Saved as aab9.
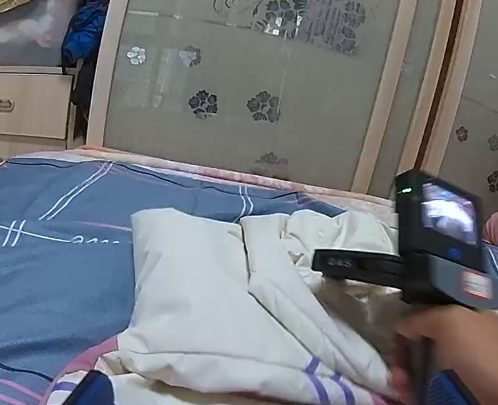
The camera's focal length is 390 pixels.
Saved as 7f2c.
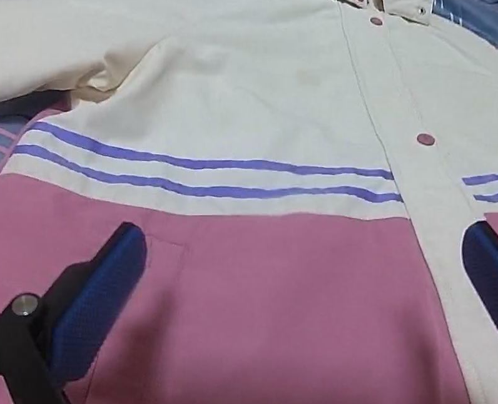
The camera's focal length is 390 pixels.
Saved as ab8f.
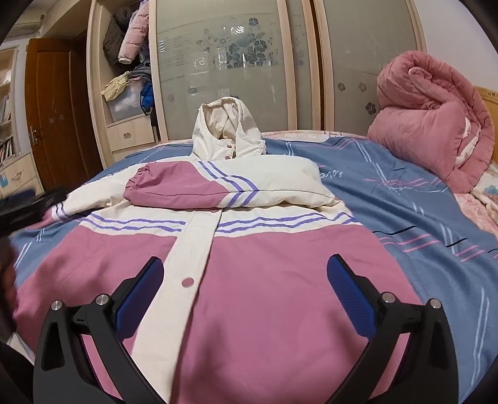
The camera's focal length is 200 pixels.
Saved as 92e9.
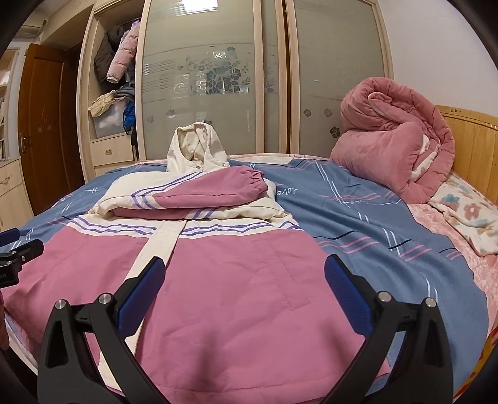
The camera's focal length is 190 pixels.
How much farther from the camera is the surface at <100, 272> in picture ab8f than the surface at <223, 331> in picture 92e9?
4.1 centimeters
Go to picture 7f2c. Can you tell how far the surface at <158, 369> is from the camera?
about 14.7 centimeters
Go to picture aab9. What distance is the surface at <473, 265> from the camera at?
about 25.5 centimeters
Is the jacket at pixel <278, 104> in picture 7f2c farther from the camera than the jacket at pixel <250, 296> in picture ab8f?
yes
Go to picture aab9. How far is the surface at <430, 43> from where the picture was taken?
about 103.0 centimeters
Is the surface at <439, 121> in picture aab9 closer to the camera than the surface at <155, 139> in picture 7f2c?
no
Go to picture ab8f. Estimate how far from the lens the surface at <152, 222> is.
about 31.5 centimeters
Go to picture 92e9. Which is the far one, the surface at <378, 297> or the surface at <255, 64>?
the surface at <255, 64>
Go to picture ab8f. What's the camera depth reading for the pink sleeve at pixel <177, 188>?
about 37.2 centimeters
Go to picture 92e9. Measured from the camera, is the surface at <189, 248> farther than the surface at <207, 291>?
yes
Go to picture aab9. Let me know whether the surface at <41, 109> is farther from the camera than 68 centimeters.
yes
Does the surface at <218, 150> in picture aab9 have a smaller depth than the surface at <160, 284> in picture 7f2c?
no
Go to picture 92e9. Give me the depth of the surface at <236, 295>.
about 20.1 centimeters
